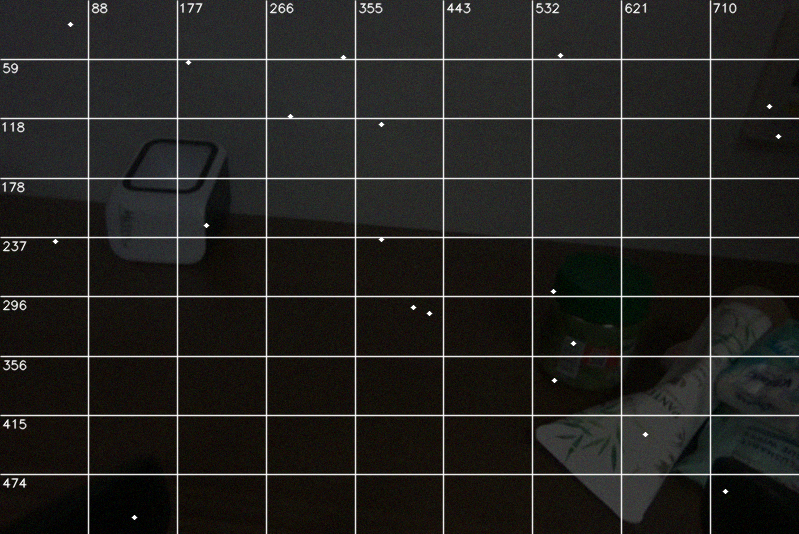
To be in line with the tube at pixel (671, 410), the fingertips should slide 14.3 centimetres to the right.
